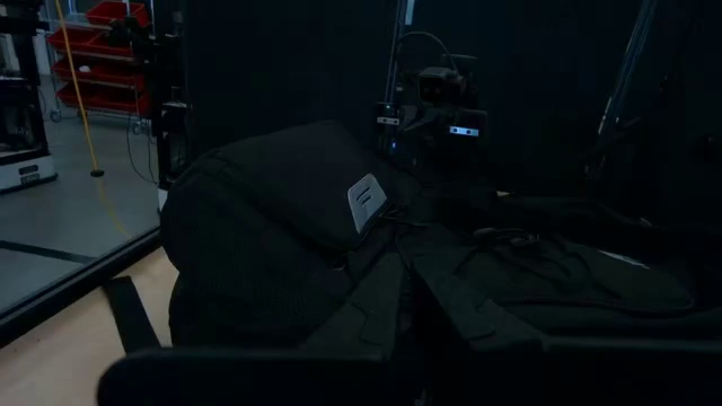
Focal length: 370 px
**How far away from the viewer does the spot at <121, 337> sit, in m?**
0.33

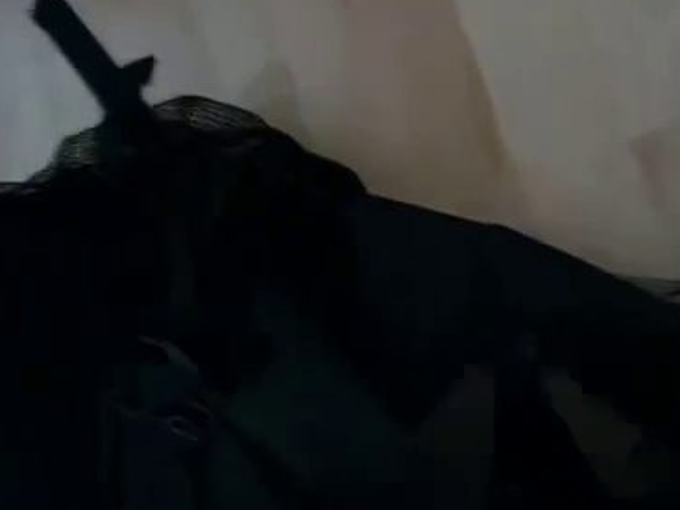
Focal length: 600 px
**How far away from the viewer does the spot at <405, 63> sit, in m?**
0.27

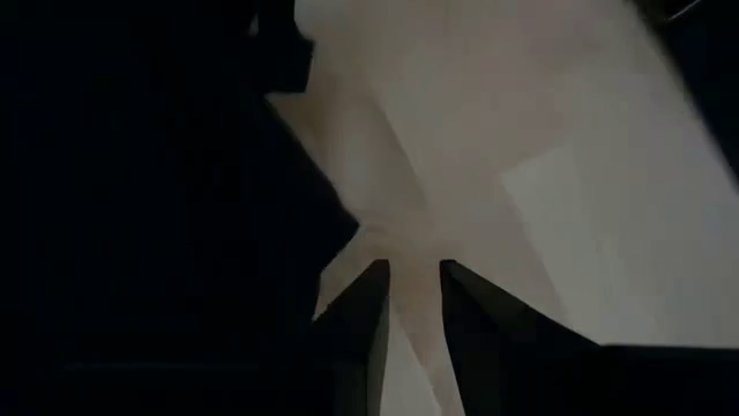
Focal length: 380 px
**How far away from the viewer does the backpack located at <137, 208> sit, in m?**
0.16

